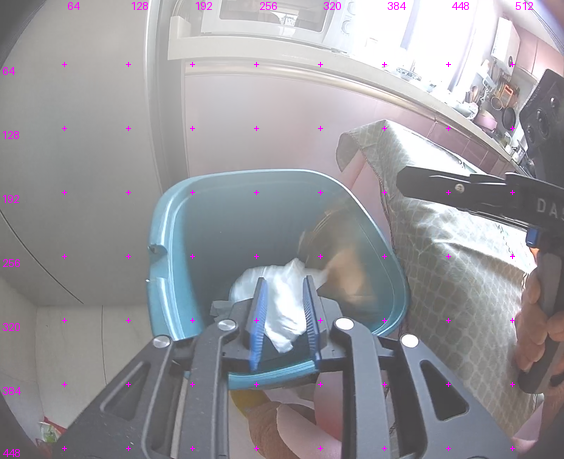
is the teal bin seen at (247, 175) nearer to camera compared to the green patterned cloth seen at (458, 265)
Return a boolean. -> False
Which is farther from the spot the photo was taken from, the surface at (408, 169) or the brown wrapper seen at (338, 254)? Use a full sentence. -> Comparing how far the surface at (408, 169) and the brown wrapper seen at (338, 254) are from the camera, the farther is the brown wrapper seen at (338, 254).
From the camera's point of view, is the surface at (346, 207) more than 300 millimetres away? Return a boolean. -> False
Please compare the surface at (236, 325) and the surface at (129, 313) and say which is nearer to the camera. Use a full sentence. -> Of the surface at (236, 325) and the surface at (129, 313), the camera is closer to the surface at (236, 325).
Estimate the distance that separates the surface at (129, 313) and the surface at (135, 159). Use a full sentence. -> A string stretched from the surface at (129, 313) to the surface at (135, 159) would measure 696 millimetres.
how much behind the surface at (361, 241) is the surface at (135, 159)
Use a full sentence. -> Subtracting the depth of the surface at (361, 241) from that of the surface at (135, 159) gives 75 millimetres.
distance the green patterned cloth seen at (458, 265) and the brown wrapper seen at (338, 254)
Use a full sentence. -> distance from the green patterned cloth seen at (458, 265) to the brown wrapper seen at (338, 254) is roughly 140 millimetres
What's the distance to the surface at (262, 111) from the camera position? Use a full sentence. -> The distance from the camera to the surface at (262, 111) is 393 millimetres.
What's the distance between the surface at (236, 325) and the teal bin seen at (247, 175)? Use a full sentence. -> A string stretched from the surface at (236, 325) to the teal bin seen at (247, 175) would measure 169 millimetres.
